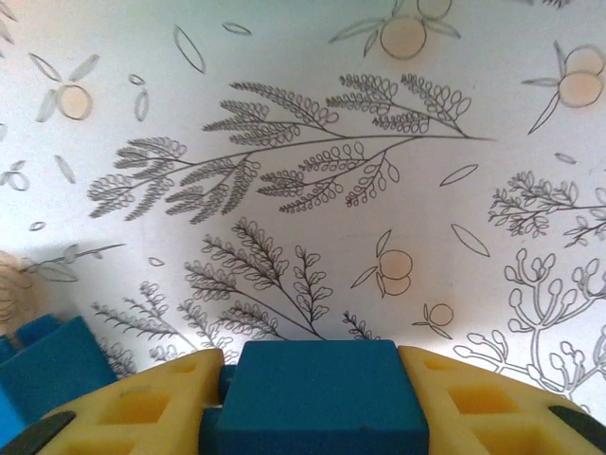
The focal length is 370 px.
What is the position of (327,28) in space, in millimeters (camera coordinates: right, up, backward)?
(6, 51, -95)

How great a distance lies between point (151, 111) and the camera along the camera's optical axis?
100 mm

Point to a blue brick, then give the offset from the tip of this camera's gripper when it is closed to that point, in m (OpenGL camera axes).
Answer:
[317,374], offset (0.001, 0.003, 0.011)

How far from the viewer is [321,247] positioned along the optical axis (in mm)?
105

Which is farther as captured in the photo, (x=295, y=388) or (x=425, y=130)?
(x=425, y=130)

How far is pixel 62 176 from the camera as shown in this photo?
0.104 m

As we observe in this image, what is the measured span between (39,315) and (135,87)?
2.94 inches

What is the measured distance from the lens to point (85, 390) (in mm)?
102

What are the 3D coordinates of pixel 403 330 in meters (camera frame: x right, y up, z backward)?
(0.029, -0.030, -0.108)

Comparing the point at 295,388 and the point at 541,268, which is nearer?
the point at 295,388

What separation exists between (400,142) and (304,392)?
0.218ft

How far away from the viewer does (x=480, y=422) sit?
0.192 ft

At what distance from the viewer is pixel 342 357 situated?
88 mm

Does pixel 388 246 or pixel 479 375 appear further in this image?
pixel 388 246

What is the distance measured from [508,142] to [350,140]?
42 mm

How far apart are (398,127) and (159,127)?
2.54 inches

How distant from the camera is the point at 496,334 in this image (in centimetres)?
10.7

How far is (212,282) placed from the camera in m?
0.108
